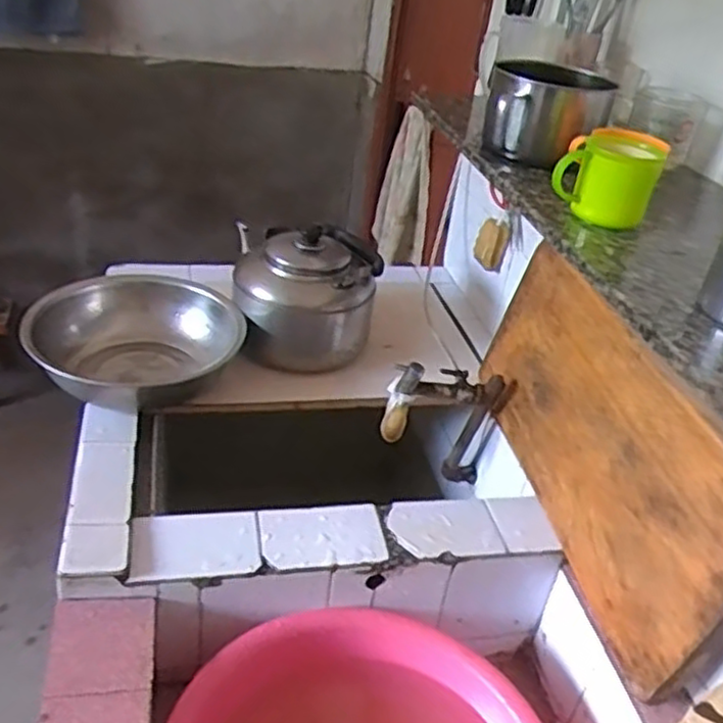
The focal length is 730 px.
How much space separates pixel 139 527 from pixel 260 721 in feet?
0.864

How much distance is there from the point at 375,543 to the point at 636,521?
0.305m

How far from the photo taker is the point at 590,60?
108.0 centimetres

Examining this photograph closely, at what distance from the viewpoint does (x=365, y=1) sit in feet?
7.353

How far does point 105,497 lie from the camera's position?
2.960 ft

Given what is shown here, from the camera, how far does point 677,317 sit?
22.31 inches

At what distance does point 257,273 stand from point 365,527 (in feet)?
1.534

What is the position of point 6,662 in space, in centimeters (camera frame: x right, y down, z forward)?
(-74.7, 63.3, 154.6)

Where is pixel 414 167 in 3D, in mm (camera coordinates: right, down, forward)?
(136, -499, 1893)

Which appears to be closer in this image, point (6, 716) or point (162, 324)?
point (162, 324)

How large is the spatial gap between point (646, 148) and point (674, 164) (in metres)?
0.217

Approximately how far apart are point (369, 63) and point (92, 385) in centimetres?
171.9

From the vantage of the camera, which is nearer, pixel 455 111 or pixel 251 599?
pixel 251 599

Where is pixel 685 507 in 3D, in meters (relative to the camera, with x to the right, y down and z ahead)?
(0.333, 0.150, 0.755)

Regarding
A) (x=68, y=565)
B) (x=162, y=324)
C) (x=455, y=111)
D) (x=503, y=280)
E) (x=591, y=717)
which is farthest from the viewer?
(x=503, y=280)

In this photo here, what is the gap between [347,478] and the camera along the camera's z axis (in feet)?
5.244

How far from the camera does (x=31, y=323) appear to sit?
1077 millimetres

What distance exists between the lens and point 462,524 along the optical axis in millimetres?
948

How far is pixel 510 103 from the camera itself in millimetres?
835

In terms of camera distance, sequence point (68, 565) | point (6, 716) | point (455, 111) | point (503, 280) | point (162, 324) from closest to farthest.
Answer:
point (68, 565) < point (455, 111) < point (162, 324) < point (503, 280) < point (6, 716)

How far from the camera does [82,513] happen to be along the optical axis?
0.878 metres

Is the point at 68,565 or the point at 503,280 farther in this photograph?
the point at 503,280

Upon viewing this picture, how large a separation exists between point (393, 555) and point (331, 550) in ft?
0.251
